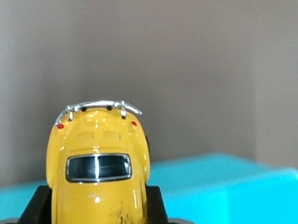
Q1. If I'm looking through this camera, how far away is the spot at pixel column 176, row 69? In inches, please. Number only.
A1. 13.2

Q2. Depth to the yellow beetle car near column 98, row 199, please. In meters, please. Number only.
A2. 0.119

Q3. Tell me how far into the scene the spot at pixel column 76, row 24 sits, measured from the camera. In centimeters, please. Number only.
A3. 29.1

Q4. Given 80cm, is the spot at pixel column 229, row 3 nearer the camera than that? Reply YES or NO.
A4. YES

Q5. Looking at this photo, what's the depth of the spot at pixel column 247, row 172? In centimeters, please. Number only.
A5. 28.3

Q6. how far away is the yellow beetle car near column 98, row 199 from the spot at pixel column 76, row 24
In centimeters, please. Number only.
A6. 21.2

